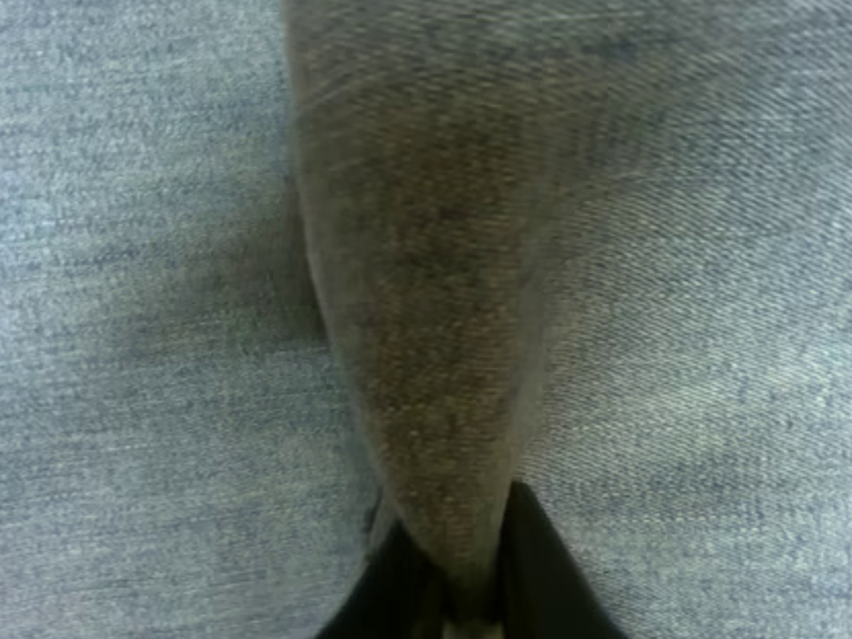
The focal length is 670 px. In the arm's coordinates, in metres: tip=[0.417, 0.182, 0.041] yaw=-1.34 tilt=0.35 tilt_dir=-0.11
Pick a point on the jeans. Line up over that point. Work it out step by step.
Jeans: pixel (99, 475)
Spot straight below the gripper: (447, 430)
Error right in the image ~ -0.068 m
Error up in the image ~ -0.010 m
Image right, in the arm's axes = (cos(yaw), sin(yaw)) = (cos(-1.34), sin(-1.34)) = (0.229, -0.973)
Image up, in the arm's axes = (-sin(yaw), cos(yaw)) = (0.973, 0.229)
Move = error right * image right + error up * image up = -0.068 * (0.229, -0.973) + (-0.010) * (0.973, 0.229) = (-0.025, 0.064) m
Target = tip + move = (0.417, 0.182) + (-0.025, 0.064) = (0.392, 0.246) m
Distance to move = sqrt((-0.025)**2 + 0.064**2) = 0.069 m
Lined up already (within 0.02 m)? 0.069 >= 0.02, so no
